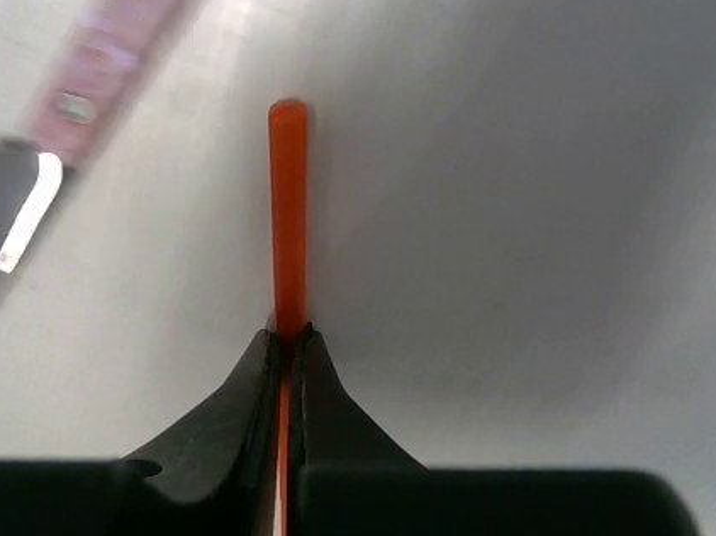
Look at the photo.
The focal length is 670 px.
Relative to the camera, the surface at (x=290, y=379) sits at a depth of 111 mm.
The surface at (x=360, y=67) sits 117 mm from the camera.
The actual distance between the surface at (x=146, y=302) and the surface at (x=458, y=175) is close to 75 mm.
